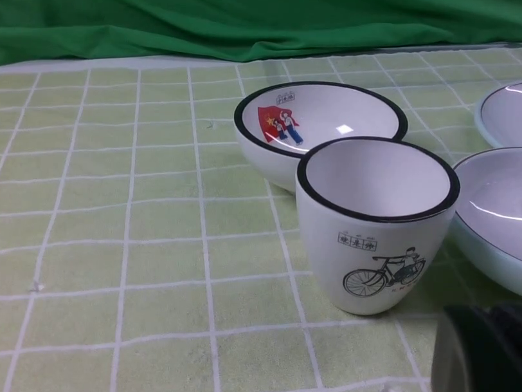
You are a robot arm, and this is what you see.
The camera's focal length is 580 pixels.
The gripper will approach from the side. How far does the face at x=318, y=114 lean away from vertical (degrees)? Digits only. 20
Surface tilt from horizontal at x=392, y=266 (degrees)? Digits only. 79
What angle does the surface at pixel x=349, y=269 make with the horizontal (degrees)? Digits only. 78
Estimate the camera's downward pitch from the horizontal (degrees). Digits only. 35
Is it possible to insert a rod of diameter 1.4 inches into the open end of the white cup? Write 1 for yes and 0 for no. 1
